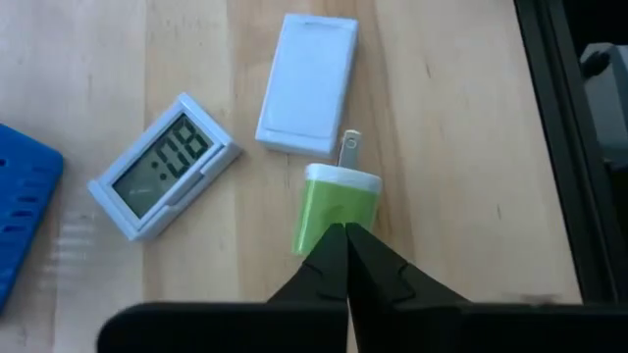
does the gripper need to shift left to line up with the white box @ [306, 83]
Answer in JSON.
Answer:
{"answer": true}
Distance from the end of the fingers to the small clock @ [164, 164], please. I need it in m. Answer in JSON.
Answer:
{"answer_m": 0.09}
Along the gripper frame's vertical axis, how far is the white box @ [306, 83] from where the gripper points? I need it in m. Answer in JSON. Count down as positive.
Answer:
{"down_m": -0.05}
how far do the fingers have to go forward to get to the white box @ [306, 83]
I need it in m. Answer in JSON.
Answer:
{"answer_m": 0.04}
